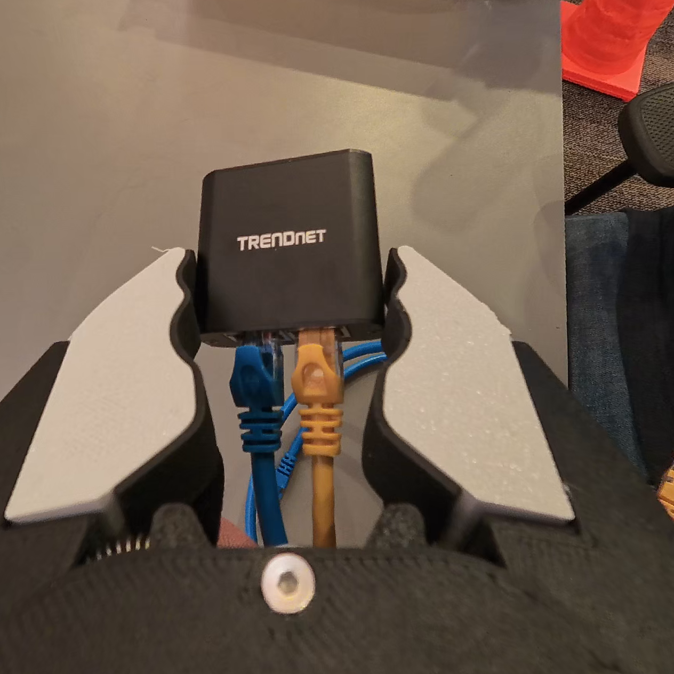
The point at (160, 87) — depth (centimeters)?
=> 31.0 cm.
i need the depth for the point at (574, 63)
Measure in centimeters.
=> 127.3 cm.
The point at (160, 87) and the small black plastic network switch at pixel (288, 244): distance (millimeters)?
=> 296 mm.
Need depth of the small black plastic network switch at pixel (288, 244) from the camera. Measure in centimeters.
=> 11.3 cm.
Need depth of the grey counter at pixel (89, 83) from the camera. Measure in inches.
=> 11.9 in.
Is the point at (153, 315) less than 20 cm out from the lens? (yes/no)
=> Yes.
